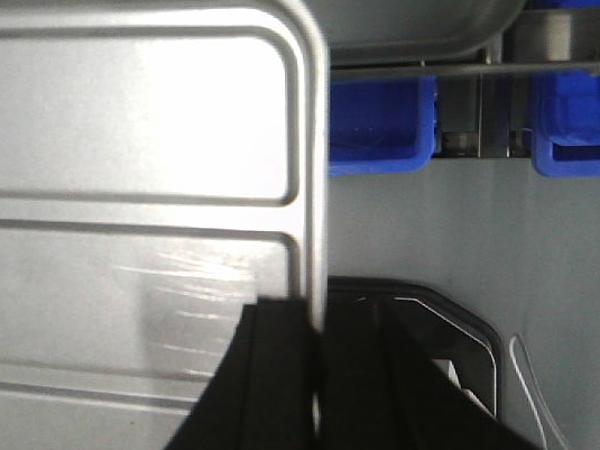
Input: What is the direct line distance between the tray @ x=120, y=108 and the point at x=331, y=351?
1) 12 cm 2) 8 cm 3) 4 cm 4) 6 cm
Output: 2
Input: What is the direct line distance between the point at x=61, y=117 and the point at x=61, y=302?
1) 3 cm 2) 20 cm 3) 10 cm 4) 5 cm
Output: 4
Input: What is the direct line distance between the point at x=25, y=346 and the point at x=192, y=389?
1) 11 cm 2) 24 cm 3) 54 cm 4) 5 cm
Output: 4
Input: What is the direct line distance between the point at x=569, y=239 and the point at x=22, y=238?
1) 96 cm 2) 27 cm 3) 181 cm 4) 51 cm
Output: 1
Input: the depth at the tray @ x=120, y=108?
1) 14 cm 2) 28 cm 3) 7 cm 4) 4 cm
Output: 1
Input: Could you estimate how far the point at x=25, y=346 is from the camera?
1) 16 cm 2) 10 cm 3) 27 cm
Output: 1
